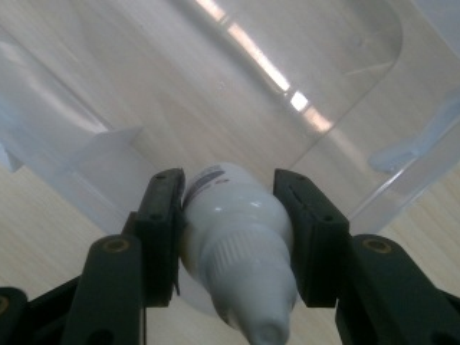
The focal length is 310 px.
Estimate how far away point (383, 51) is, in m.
0.200
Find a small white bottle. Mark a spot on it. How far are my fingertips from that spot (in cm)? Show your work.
Where the fingertips would meet: at (222, 190), depth ≈ 11.2 cm
Small white bottle: at (237, 239), depth ≈ 7.3 cm
Ahead = object depth - fingertip depth = 7.3 - 11.2 = -3.9 cm
Right of the fingertips ≈ 0.1 cm
Down from the fingertips ≈ 0.9 cm
Straight-line distance = √(ahead² + right² + down²) = √((-3.9)² + 0.1² + 0.9²) = 4.0 cm
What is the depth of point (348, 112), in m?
0.208
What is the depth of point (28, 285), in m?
0.238
